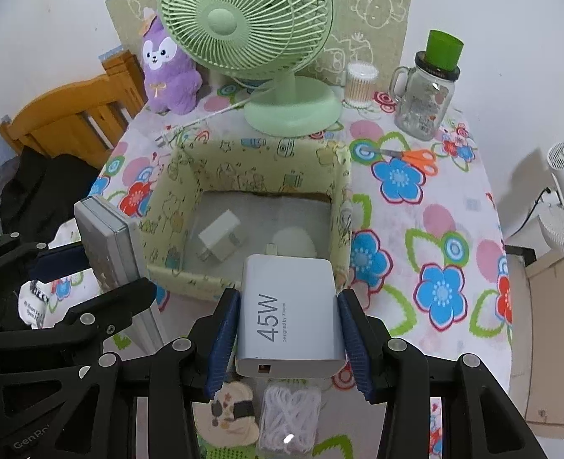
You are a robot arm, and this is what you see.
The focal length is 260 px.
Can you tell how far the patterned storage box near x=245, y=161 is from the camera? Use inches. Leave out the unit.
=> 11.0
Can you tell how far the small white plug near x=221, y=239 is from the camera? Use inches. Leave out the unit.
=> 10.5
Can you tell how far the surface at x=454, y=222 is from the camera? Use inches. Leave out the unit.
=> 11.9
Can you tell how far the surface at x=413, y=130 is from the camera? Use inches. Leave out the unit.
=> 14.3
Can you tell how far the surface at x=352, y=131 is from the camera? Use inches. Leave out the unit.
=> 15.4
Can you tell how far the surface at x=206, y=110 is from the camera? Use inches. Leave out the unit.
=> 17.8
